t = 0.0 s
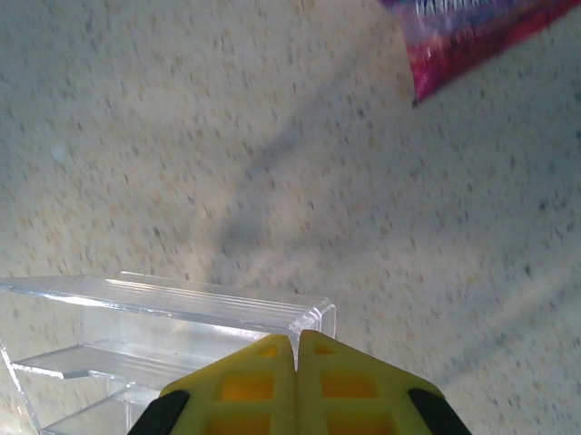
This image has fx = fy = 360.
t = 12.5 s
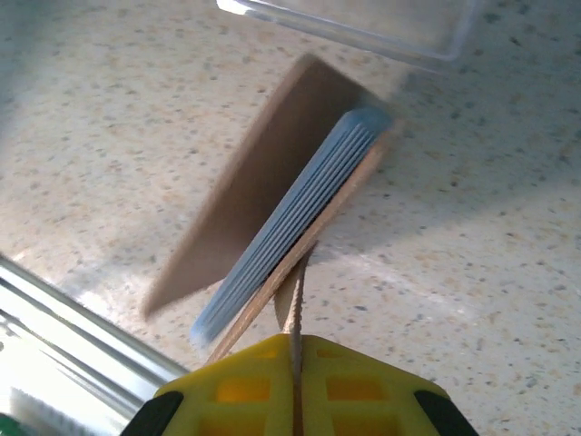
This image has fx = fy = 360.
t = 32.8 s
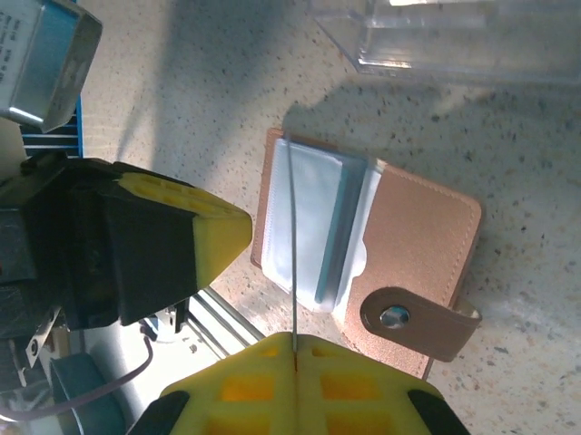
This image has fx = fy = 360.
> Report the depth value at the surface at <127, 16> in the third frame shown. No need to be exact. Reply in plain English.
Maybe 385 mm.
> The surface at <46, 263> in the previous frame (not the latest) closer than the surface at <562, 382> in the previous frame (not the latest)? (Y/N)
N
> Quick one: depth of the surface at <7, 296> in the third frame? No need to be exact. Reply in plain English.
I'd say 107 mm.
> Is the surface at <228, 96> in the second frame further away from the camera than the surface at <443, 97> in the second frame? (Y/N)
Y
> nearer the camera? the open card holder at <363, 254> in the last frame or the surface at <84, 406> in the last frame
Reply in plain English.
The open card holder at <363, 254> in the last frame, by the look of it.
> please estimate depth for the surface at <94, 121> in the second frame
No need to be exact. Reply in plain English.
It's 201 mm away.
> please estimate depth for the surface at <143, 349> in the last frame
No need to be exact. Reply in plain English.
It's roughly 500 mm from the lens.
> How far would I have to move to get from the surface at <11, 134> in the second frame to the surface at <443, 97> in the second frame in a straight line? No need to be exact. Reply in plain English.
Around 256 mm.
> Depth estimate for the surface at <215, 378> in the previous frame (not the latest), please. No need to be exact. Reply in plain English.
It's 68 mm away.
